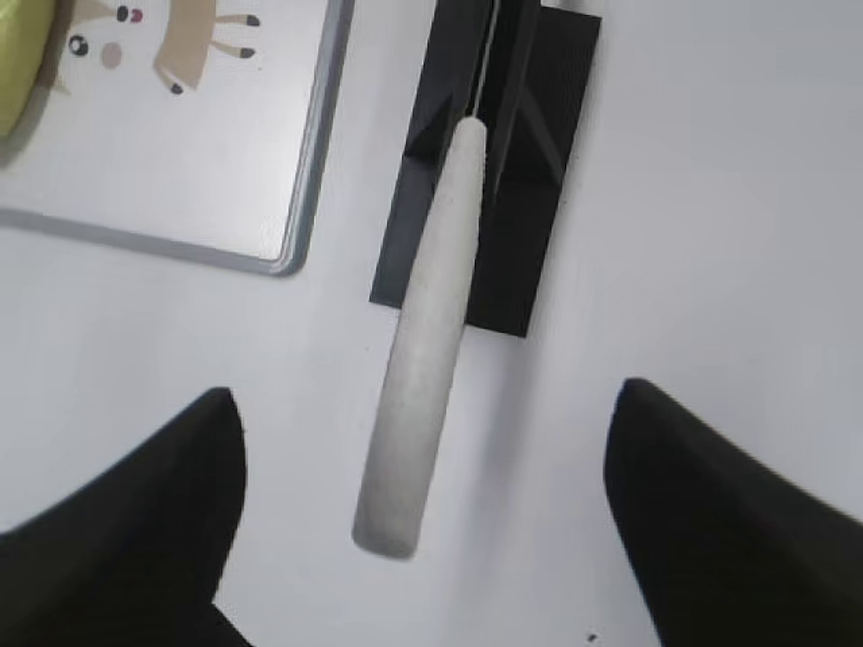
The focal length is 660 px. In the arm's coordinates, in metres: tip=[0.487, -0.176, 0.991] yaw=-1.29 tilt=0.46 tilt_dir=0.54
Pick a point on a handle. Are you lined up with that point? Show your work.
Handle: pixel (425, 365)
Going straight down, the gripper lands at: (452, 391)
Error right in the picture ≈ -0.007 m
Error up in the picture ≈ 0.007 m
Picture right, in the arm's axes = (cos(yaw), sin(yaw)) = (cos(-1.29), sin(-1.29)) = (0.277, -0.961)
Picture up, in the arm's axes = (-sin(yaw), cos(yaw)) = (0.961, 0.277)
Move = error right · picture right + error up · picture up = -0.007 · (0.277, -0.961) + 0.007 · (0.961, 0.277) = (0.005, 0.009) m
Goal = tip + move = (0.487, -0.176) + (0.005, 0.009) = (0.492, -0.167) m
Distance to move = √(0.005² + 0.009²) = 0.010 m
Lined up (within 0.02 m)? 0.010 < 0.02, so yes
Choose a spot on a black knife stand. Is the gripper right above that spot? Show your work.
Black knife stand: pixel (491, 175)
Going straight down, the gripper lands at: (452, 391)
Error right in the picture ≈ 0.011 m
Error up in the picture ≈ 0.063 m
Picture right, in the arm's axes = (cos(yaw), sin(yaw)) = (cos(-1.29), sin(-1.29)) = (0.277, -0.961)
Picture up, in the arm's axes = (-sin(yaw), cos(yaw)) = (0.961, 0.277)
Move = error right · picture right + error up · picture up = 0.011 · (0.277, -0.961) + 0.063 · (0.961, 0.277) = (0.064, 0.007) m
Goal = tip + move = (0.487, -0.176) + (0.064, 0.007) = (0.551, -0.169) m
Distance to move = √(0.064² + 0.007²) = 0.064 m
Lined up (within 0.02 m)? 0.064 ≥ 0.02, so no
